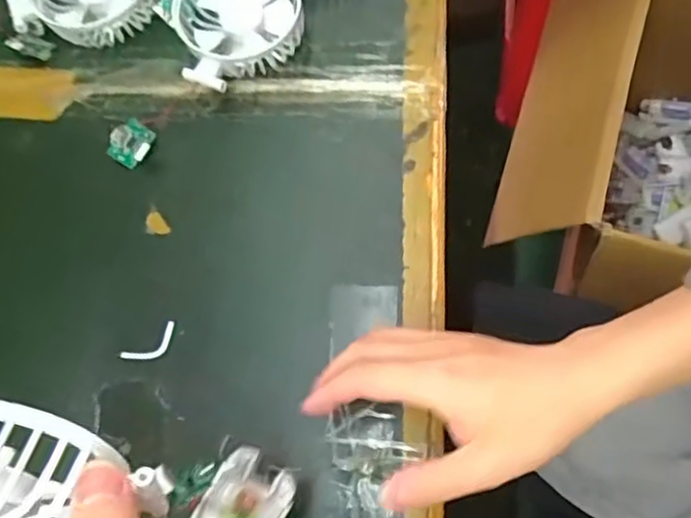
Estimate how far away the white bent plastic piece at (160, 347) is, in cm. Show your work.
Endpoints: (120, 359), (175, 322)
Actual span ≈ 4.3 cm
Apparent span = sqrt((175 - 120)^2 + (359 - 322)^2) = 66 px
Focal length ≈ 650 px
Depth = focal length * actual span / apparent span = 650 * 4.3 / 66 = 42.3 cm
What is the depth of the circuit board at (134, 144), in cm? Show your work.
Endpoints: (143, 123), (116, 163)
Actual span ≈ 3.3 cm
Apparent span = sqrt((143 - 116)^2 + (163 - 123)^2) = 48 px
Depth = focal length * actual span / apparent span = 650 * 3.3 / 48 = 44.7 cm
